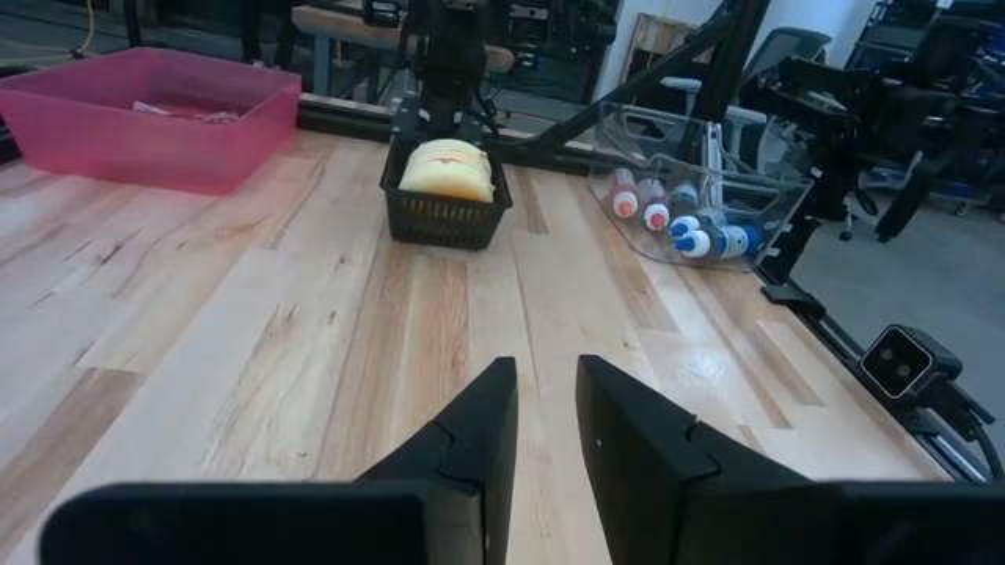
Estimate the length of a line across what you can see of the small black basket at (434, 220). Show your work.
Physical size ≈ 10.7 cm
Edges: (381, 186), (506, 210)
Size in pixels = √((506 - 381)² + (210 - 186)²) = 127 px
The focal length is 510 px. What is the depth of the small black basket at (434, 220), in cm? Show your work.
Distance from the camera = focal length · physical size / size in pixels = 510 · 10.7 / 127 = 43.0 cm
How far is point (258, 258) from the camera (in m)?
0.392
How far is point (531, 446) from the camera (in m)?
0.286
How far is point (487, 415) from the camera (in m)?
0.076
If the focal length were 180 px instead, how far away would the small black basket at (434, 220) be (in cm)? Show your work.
Distance from the camera = focal length · physical size / size in pixels = 180 · 10.7 / 127 = 15.2 cm
